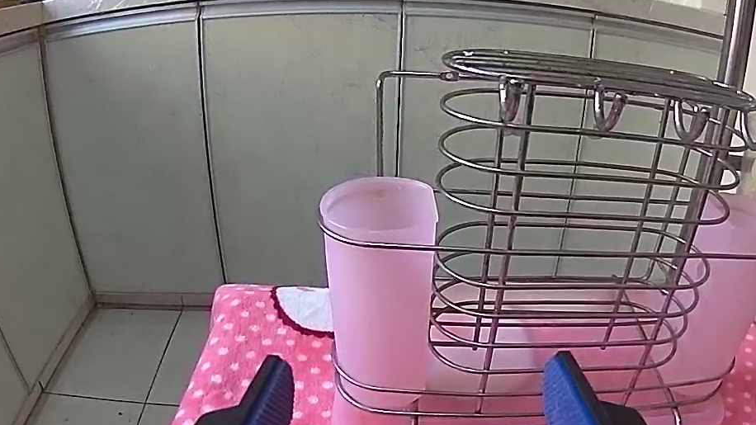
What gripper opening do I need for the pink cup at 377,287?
Approx. 52 mm
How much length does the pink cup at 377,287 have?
Approx. 134 mm
